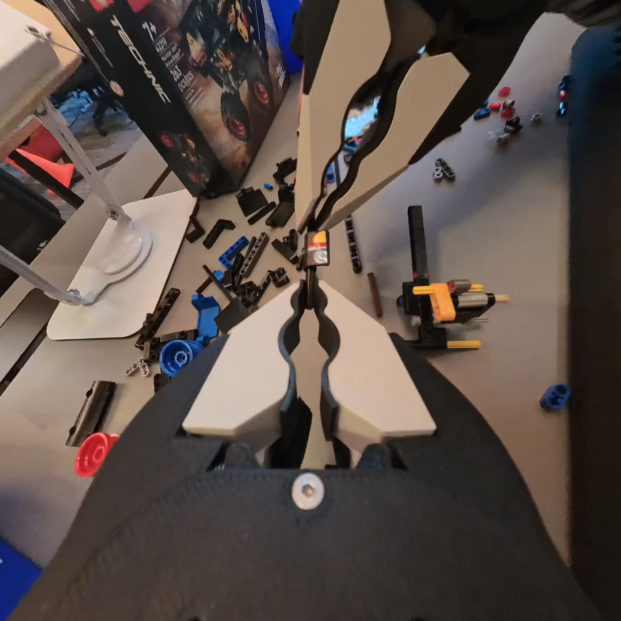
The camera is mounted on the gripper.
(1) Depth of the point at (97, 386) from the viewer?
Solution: Roughly 24.6 cm.
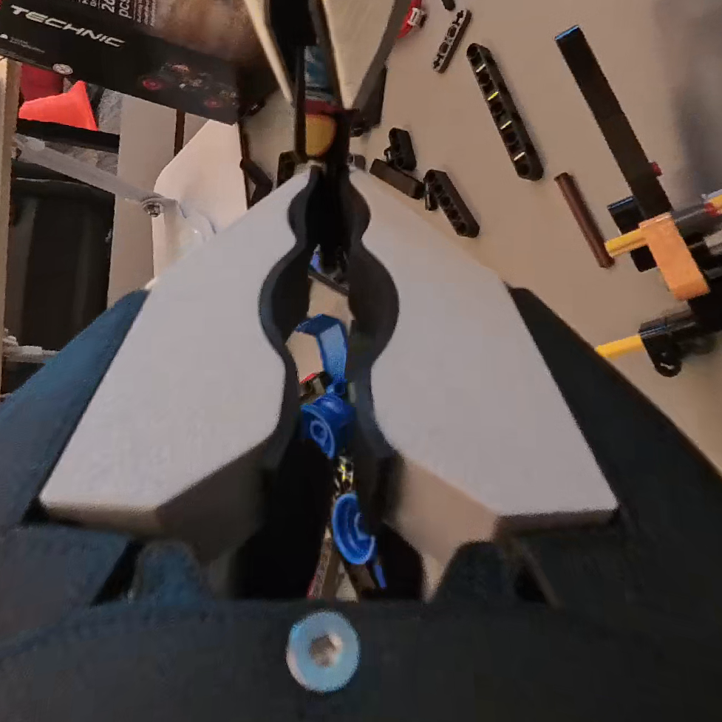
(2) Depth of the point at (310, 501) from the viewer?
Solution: Roughly 33.8 cm.
